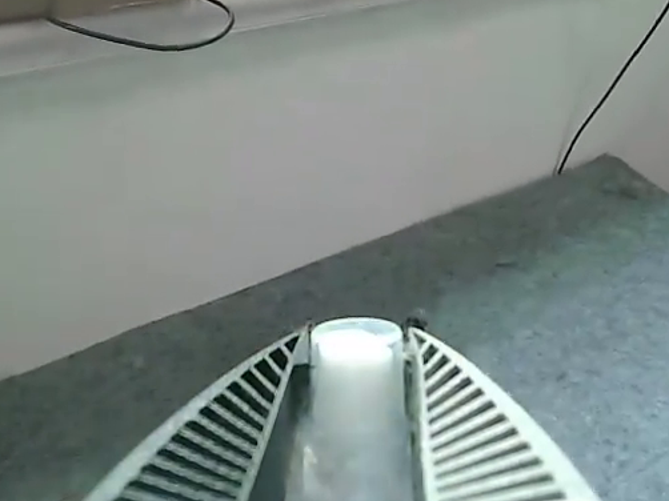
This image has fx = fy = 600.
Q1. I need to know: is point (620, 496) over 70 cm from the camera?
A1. No.

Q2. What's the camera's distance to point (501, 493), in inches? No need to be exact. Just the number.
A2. 3

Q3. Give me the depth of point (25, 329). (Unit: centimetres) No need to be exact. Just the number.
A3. 46

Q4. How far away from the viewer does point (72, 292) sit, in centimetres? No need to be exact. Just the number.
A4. 46

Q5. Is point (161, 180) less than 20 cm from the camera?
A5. No.

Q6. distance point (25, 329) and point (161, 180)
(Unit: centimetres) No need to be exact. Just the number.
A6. 15

